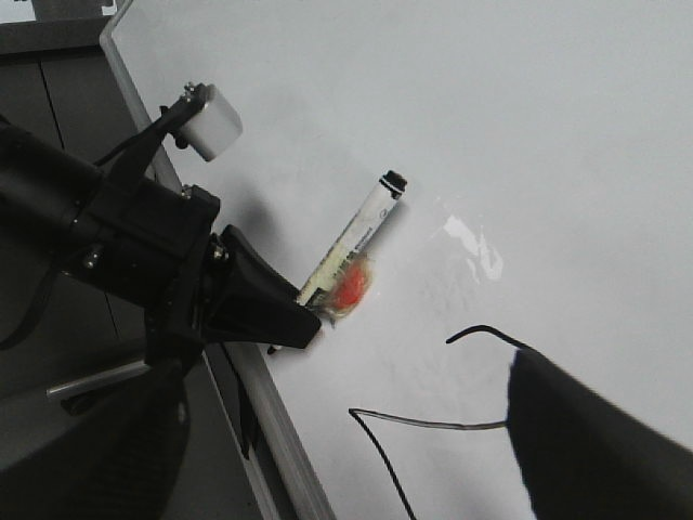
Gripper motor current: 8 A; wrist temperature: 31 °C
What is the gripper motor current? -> 8 A
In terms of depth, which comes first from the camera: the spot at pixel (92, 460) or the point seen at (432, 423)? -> spot at pixel (92, 460)
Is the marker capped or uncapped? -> It looks capped.
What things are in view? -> A black gripper, a white marker with a dark cap, a small red patch, a thin black cable and a white surface are in view.
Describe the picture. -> A black robotic gripper reaches over a white surface where a capped marker lies beside a small red patch, with dark blurry shapes and a thin black cable nearby.
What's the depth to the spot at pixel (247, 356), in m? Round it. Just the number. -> 0.36
